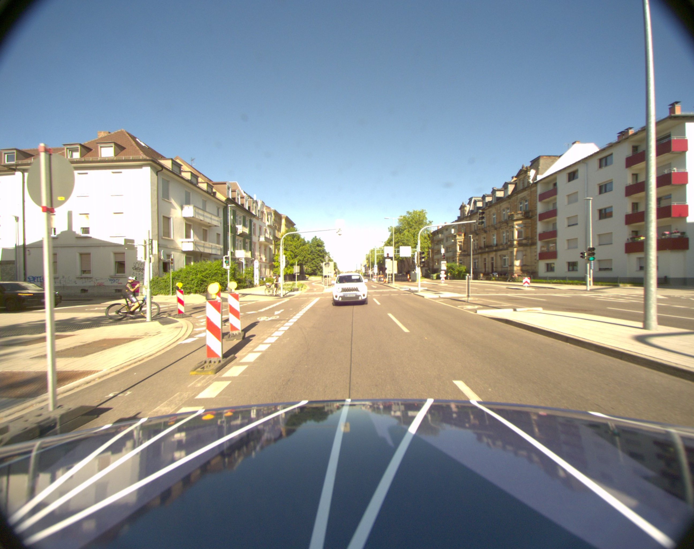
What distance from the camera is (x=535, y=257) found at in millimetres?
35376

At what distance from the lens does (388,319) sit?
361 inches

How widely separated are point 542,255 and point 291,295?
34749 mm

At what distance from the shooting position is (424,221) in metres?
68.0

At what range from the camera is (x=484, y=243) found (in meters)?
49.1

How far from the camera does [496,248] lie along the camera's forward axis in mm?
44386

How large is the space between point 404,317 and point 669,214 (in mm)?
28157

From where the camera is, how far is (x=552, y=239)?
32.8 metres

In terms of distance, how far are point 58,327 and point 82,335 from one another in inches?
102

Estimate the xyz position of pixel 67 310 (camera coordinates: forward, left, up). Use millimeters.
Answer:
(13971, 16078, -1890)

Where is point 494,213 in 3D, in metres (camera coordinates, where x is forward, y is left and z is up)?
(45.73, -27.36, 11.86)

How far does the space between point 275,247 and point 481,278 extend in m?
43.6

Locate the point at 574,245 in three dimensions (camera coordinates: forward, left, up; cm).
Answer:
(2964, -2746, 381)

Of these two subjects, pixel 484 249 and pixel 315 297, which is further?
pixel 484 249

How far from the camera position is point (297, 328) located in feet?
26.3

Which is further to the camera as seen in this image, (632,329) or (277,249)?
(277,249)

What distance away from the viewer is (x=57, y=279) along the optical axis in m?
21.6

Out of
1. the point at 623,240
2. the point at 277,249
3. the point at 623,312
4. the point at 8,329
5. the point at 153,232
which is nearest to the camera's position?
the point at 8,329

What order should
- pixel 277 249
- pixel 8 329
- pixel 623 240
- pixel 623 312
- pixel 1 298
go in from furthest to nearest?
pixel 277 249, pixel 623 240, pixel 1 298, pixel 623 312, pixel 8 329

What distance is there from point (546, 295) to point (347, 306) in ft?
48.9

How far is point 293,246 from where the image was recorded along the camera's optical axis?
178ft

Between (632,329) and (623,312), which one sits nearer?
(632,329)

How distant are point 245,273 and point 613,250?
42.5 meters
